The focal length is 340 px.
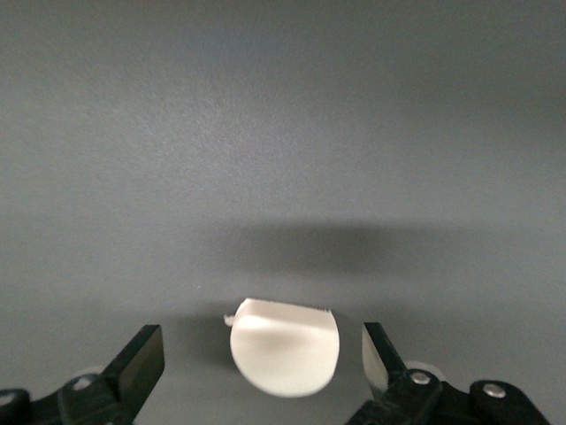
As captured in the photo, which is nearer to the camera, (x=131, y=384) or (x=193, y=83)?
(x=131, y=384)

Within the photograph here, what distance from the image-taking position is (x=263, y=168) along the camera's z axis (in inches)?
8.02

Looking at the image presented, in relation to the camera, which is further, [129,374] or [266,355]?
[266,355]

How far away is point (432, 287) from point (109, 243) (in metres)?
0.199

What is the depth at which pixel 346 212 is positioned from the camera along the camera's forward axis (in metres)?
0.207

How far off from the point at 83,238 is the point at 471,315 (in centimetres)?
24.3

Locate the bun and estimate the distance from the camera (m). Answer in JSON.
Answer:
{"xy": [285, 346], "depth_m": 0.190}

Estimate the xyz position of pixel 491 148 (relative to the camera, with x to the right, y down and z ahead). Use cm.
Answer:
(12.5, -4.1, 20.7)

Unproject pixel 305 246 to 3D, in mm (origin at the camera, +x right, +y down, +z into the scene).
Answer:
(12, 18, 208)

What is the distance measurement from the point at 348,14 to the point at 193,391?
24.7 centimetres

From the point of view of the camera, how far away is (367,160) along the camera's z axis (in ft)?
0.673

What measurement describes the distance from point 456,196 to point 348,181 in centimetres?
6.7

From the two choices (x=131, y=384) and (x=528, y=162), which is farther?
(x=528, y=162)

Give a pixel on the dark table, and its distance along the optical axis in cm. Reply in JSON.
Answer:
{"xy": [265, 133], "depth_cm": 20.2}

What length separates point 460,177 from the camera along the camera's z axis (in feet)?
0.682

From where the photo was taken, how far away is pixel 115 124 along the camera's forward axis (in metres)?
0.199

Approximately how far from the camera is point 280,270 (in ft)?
0.685

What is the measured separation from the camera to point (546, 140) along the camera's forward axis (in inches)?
8.18

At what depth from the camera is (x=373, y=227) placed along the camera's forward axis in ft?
0.684
